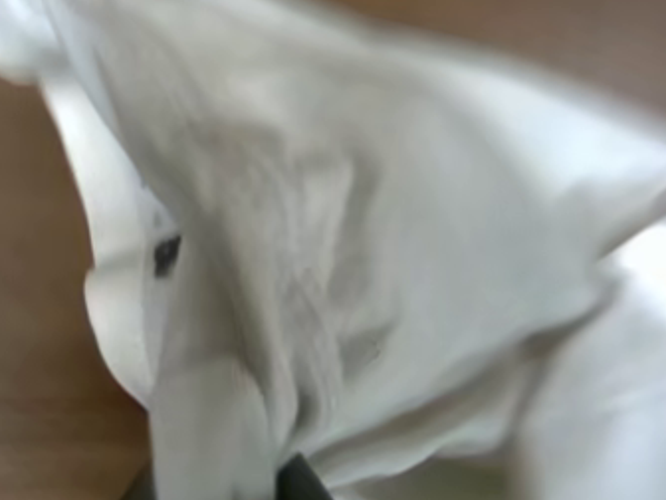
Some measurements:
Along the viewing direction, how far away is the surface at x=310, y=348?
I'd say 15.7 cm.
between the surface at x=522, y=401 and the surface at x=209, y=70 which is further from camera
I'd go with the surface at x=522, y=401.
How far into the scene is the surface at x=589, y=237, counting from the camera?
Somewhere near 19.0 cm.
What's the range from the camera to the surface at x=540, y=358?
Approximately 18.9 cm.
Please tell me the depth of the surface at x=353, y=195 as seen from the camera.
The surface at x=353, y=195 sits about 15.7 cm away.
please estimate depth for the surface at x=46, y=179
Its depth is about 13.1 cm.
